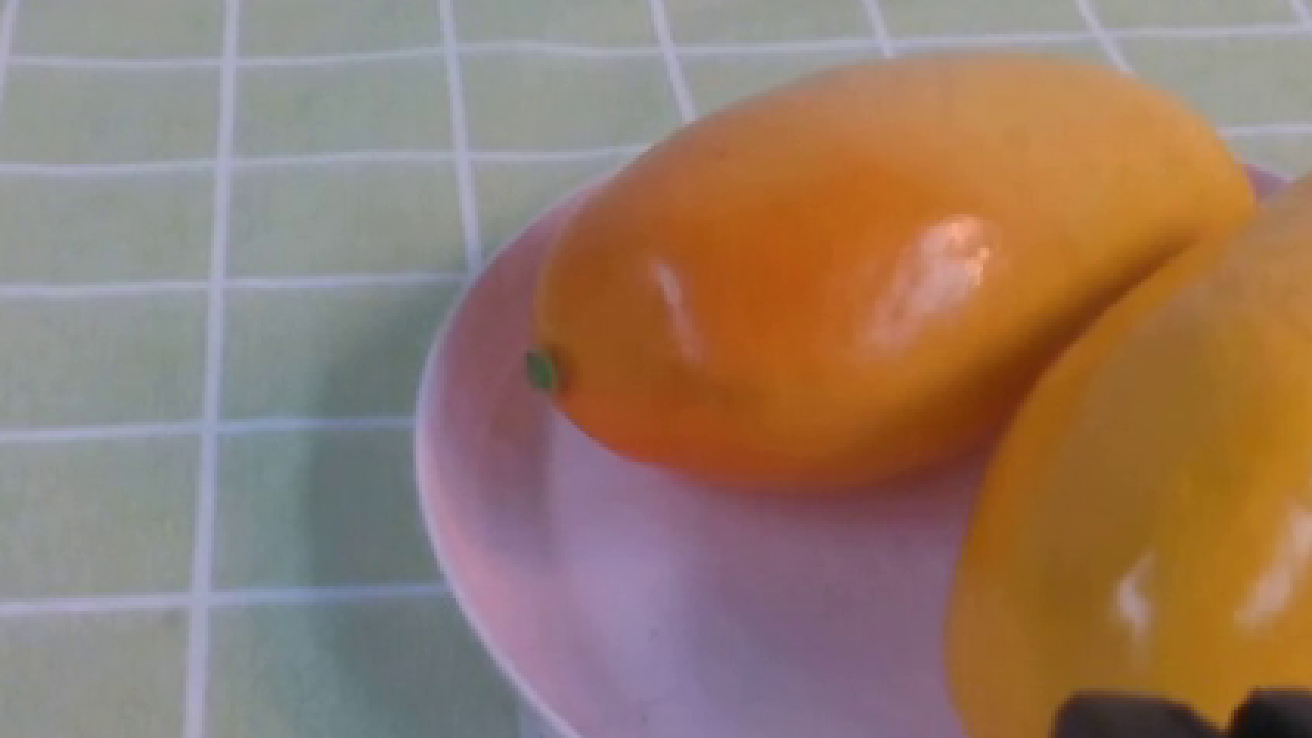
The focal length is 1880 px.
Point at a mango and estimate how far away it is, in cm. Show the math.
Position in the image: (811, 296)
Edge pixels: (550, 393), (1218, 134)
Size in the image = √((1218 − 550)² + (393 − 134)²) = 716 px
Real size ≈ 11.4 cm
Depth = focal length × real size ÷ size in the image = 1880 × 11.4 ÷ 716 = 29.9 cm
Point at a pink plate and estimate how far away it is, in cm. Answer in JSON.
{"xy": [721, 652], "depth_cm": 28.4}
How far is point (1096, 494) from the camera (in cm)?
23.3
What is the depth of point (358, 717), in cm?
27.8
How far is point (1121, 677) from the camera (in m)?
0.22
